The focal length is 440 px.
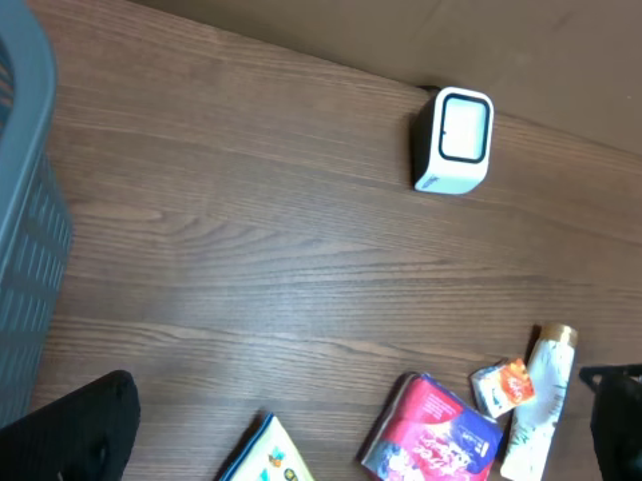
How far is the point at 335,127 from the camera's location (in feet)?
1.923

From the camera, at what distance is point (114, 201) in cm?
49.1

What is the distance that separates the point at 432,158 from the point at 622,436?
493mm

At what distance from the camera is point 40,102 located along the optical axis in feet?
0.702

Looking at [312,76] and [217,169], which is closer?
[217,169]

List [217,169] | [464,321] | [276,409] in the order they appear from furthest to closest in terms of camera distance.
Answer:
[464,321], [217,169], [276,409]

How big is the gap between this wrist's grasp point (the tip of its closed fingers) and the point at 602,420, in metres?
0.052

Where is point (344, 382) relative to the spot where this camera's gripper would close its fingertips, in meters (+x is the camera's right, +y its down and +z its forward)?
(0.021, 0.136, 0.421)

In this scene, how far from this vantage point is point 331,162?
1.881 ft

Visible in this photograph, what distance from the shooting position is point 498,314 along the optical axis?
59.5 cm

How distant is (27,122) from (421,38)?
47.4 cm

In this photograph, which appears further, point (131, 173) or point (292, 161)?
point (292, 161)

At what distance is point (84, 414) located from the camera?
0.080 metres

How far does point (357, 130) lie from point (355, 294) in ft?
0.740

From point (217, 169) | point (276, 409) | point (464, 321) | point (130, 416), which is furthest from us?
point (464, 321)

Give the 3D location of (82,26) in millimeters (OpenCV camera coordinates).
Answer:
(-275, -248, 523)

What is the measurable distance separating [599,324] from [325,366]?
1.477ft

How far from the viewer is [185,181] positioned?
1.695 feet

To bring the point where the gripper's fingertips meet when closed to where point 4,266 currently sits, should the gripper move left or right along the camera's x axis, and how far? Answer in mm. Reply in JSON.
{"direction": "left", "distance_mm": 149}

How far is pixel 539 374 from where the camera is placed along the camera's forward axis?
21.91 inches

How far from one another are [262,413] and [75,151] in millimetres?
351

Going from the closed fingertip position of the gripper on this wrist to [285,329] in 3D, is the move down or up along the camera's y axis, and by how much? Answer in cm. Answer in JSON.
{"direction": "down", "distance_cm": 6.9}

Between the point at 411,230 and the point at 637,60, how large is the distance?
0.368m

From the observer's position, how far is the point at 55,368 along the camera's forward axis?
0.442 metres

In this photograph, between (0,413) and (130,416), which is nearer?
(130,416)

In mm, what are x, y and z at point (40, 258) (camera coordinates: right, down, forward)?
(-206, 13, 337)

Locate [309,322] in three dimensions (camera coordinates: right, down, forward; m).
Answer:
(-0.012, 0.098, 0.521)
